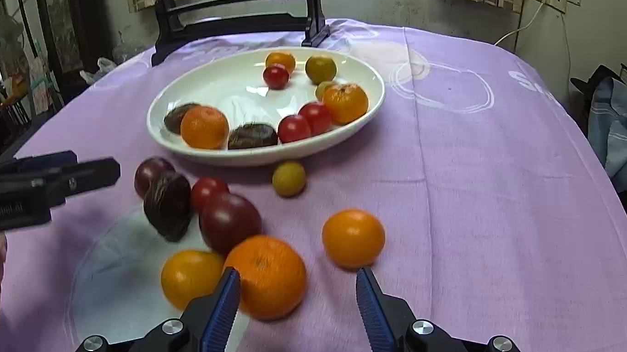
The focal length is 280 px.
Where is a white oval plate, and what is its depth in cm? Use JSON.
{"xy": [160, 119], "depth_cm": 26.7}
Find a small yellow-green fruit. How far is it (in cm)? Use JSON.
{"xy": [288, 178], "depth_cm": 20.3}
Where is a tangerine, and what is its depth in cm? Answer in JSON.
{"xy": [268, 277], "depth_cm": 13.4}
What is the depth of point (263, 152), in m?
0.194
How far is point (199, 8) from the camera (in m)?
0.457
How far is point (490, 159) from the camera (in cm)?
21.9
